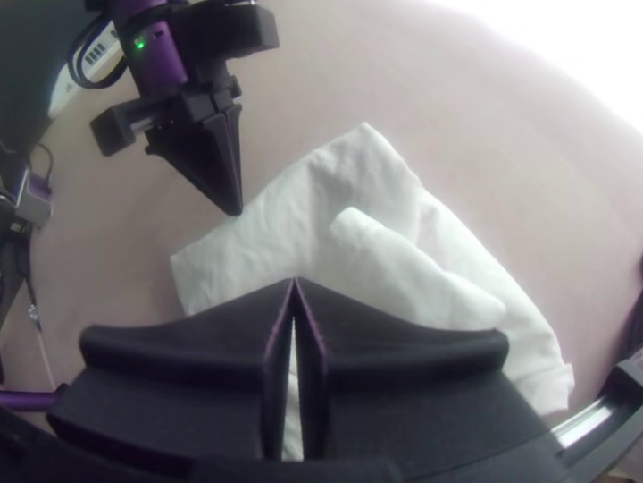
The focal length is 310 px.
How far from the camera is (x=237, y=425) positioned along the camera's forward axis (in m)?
0.03

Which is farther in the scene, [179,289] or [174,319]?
[174,319]

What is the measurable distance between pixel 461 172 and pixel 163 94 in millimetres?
221

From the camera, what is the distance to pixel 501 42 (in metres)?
0.24

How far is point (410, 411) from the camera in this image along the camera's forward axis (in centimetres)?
3.7

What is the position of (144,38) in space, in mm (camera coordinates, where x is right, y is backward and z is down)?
(-108, -134, -123)

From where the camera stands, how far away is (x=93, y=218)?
0.33 m

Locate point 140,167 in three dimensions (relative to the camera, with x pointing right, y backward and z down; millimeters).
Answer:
(-220, -320, -86)

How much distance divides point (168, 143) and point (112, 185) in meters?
0.23

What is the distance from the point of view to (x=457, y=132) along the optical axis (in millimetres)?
233

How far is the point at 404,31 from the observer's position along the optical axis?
10.77 inches

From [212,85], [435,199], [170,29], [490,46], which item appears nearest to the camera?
[170,29]

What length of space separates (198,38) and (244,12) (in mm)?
33

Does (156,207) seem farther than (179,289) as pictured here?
Yes

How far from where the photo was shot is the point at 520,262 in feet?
0.65

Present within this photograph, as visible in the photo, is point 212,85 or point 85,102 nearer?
point 212,85

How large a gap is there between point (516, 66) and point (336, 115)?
0.20 m

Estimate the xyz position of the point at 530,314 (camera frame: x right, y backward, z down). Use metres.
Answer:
(0.135, -0.161, 0.051)

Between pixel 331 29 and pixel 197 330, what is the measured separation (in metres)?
0.37

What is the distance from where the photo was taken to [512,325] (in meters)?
0.16

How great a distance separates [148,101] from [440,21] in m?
0.32

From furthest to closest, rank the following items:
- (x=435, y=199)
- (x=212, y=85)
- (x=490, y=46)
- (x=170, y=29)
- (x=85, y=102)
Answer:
(x=85, y=102), (x=490, y=46), (x=435, y=199), (x=212, y=85), (x=170, y=29)

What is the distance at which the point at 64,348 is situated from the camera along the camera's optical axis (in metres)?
0.29
